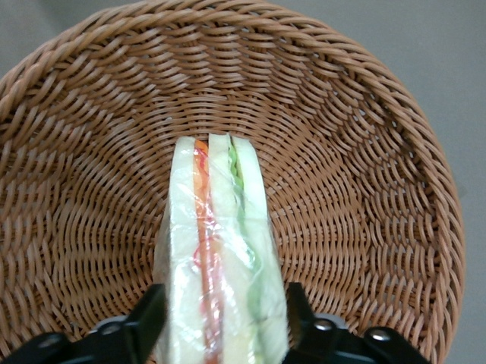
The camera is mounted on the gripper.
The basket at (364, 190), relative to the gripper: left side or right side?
Right
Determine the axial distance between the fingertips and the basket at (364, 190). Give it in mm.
53mm
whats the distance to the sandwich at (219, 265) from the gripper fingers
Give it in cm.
4.2cm
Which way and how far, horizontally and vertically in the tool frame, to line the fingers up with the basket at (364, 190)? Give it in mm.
Right by 97mm / up by 41mm
